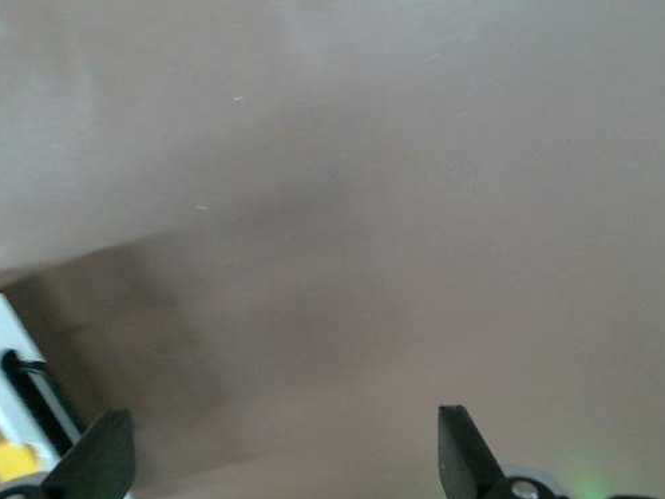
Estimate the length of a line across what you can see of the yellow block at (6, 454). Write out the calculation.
Real span ≈ 4.3 cm
Opposite edges: (0, 441), (18, 477)
Span in pixels = √((18 - 0)² + (477 - 441)²) = 40 px
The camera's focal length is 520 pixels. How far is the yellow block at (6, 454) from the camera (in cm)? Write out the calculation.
Depth = focal length × real span / span in pixels = 520 × 4.3 / 40 = 55.9 cm
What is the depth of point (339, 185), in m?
0.598
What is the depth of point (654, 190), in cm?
56.1
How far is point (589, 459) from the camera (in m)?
0.684
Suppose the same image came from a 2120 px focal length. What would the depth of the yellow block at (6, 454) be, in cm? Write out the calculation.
Depth = focal length × real span / span in pixels = 2120 × 4.3 / 40 = 227.9 cm
